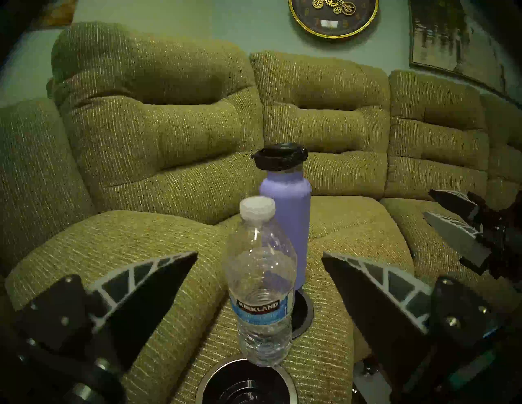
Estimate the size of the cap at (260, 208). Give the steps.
Actual size ≈ 2.7 cm
Edge pixels: (239, 208), (275, 208)
Size in the image = 275 - 239 = 36 px
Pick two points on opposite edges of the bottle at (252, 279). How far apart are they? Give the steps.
Actual size ≈ 5.6 cm
Edge pixels: (226, 278), (294, 283)
Size in the image = √((294 - 226)² + (283 - 278)²) = 68 px
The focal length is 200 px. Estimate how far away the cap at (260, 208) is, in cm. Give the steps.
Distance = focal length × actual size / size in the image = 200 × 2.7 / 36 = 15.0 cm
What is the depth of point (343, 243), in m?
0.526
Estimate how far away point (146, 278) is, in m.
0.073
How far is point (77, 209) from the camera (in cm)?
43.2
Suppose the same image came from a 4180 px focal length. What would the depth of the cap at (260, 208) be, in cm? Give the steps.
Distance = focal length × actual size / size in the image = 4180 × 2.7 / 36 = 313.5 cm
